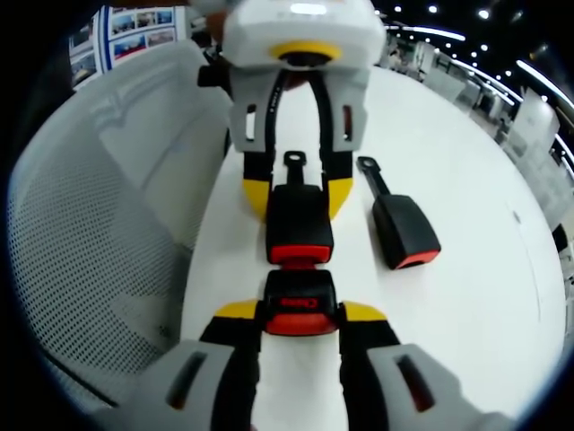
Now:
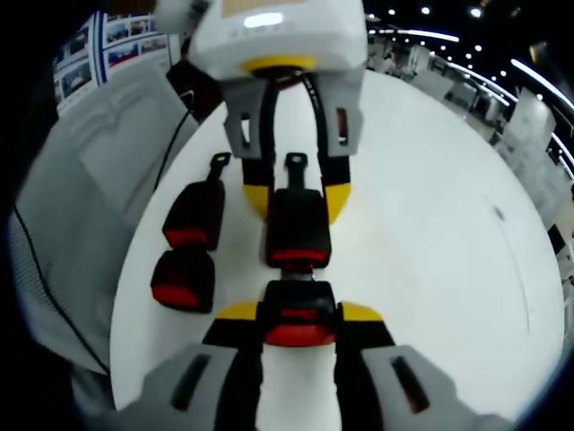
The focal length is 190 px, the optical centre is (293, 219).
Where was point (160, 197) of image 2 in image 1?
[223, 197]
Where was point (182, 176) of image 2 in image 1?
hidden
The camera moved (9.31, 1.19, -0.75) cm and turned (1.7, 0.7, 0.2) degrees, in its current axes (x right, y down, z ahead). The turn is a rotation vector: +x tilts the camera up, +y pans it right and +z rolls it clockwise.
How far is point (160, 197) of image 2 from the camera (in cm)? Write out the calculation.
Same point in image 1: (223, 197)
Lens distortion: too large to triangulate
Depth by eye ~ 20.0 cm
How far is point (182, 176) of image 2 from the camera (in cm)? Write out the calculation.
Same point in image 1: hidden, so can't triangulate
Depth by eye ~ 22.3 cm
